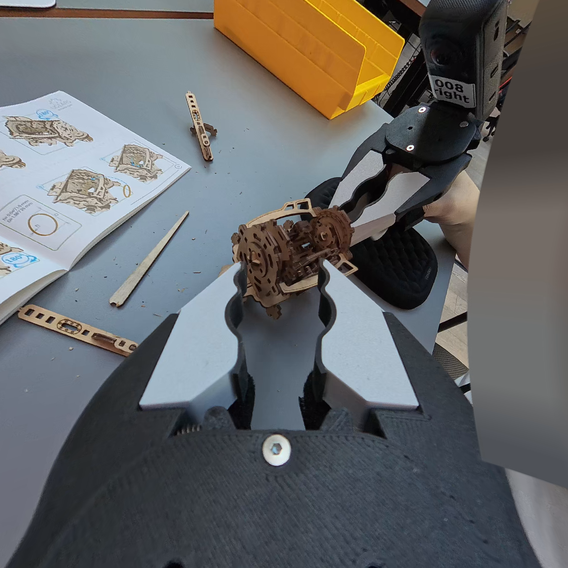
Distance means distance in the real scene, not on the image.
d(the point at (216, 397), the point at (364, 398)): 0.041 m.
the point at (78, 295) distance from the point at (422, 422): 0.205 m.
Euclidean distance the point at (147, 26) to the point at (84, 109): 0.228 m.
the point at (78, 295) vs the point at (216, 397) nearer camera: The point at (216, 397).
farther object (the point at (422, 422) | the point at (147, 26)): The point at (147, 26).
